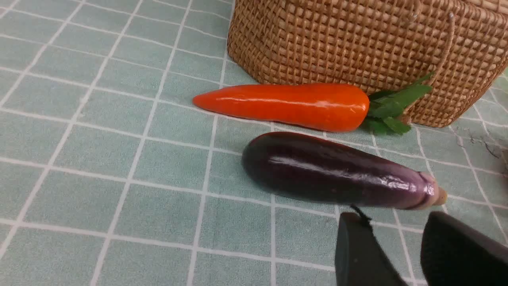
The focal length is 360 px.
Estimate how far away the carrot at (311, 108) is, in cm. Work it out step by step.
Actual size ≈ 3.7 cm
Endpoints: (310, 84), (313, 128)
Size in the image = sqrt((313 - 310)^2 + (128 - 84)^2) = 44 px
Distance from the camera = focal length * actual size / size in the image = 360 * 3.7 / 44 = 30.3 cm
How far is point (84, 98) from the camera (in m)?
0.259
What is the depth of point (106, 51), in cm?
30.0
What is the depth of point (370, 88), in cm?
32.5
